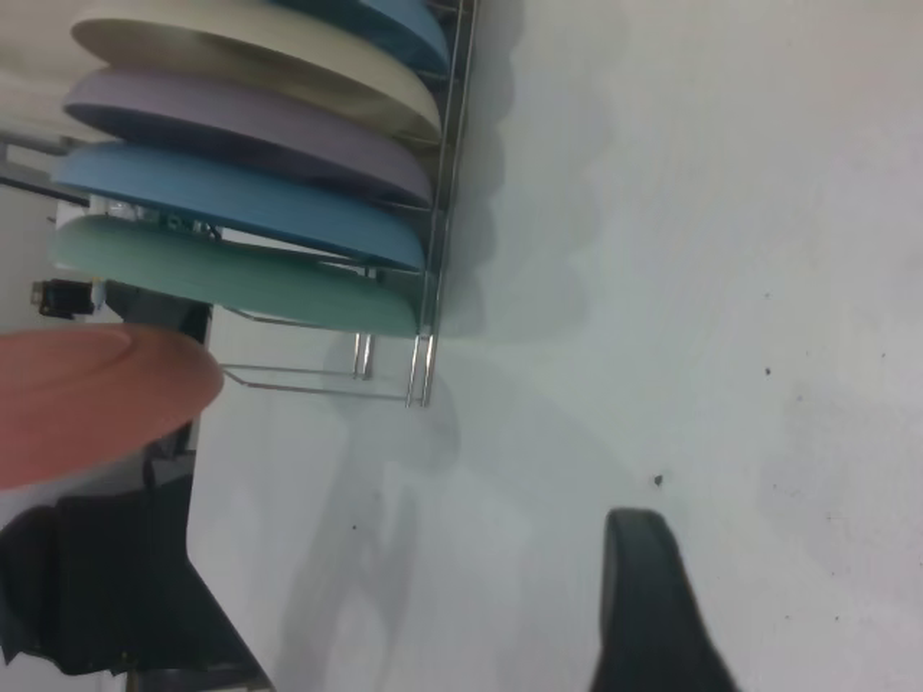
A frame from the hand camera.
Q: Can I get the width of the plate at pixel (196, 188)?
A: 2.6 cm.
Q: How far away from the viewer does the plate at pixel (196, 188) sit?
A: 36.7 cm.
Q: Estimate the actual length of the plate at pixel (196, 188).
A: 16.4 cm.
